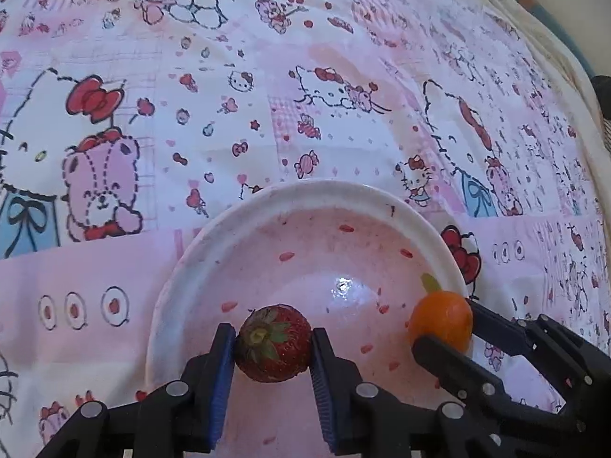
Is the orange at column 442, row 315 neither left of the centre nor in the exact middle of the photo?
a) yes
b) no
a) yes
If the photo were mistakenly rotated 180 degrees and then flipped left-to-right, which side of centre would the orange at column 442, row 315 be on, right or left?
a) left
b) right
b) right
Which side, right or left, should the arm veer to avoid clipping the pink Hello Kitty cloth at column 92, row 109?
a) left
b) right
b) right
